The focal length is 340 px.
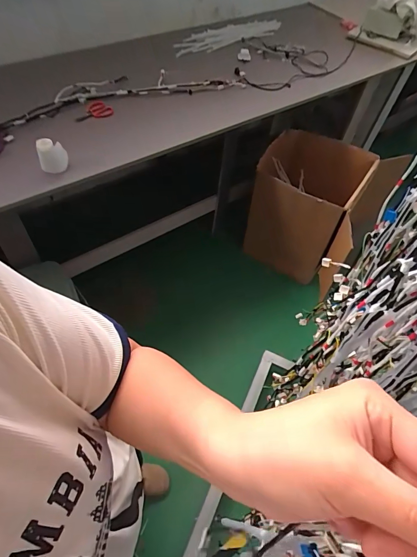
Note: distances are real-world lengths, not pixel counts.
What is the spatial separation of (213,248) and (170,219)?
48.4 centimetres

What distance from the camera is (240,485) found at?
0.181 meters

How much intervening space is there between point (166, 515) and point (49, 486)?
122.1 cm

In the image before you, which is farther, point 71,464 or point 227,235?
point 227,235

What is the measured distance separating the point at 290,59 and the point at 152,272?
1412mm

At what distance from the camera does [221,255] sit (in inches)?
84.23

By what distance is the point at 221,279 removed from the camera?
2217mm

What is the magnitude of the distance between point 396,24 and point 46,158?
1.933 metres

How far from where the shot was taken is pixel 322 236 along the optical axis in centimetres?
166.7

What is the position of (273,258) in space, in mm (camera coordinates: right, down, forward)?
(387, -119, 2004)

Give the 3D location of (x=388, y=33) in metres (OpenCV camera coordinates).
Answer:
(0.986, -1.339, 1.848)

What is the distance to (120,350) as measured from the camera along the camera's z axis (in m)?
0.334

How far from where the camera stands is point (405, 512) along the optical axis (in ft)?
0.457

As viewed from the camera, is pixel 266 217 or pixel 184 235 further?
pixel 184 235

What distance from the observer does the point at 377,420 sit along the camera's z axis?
168 millimetres

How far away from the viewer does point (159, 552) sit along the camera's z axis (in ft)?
3.898

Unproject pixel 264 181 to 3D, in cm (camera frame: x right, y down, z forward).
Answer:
(26.2, -45.4, 158.9)

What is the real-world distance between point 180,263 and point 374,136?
163.3 cm

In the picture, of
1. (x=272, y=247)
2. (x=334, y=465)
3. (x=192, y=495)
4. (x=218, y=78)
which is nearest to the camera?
(x=334, y=465)

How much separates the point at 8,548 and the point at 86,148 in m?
1.252

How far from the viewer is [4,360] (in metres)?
0.224

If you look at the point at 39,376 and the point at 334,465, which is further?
the point at 39,376

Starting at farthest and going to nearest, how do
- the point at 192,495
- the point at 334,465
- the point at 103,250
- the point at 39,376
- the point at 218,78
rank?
the point at 103,250 → the point at 218,78 → the point at 192,495 → the point at 39,376 → the point at 334,465
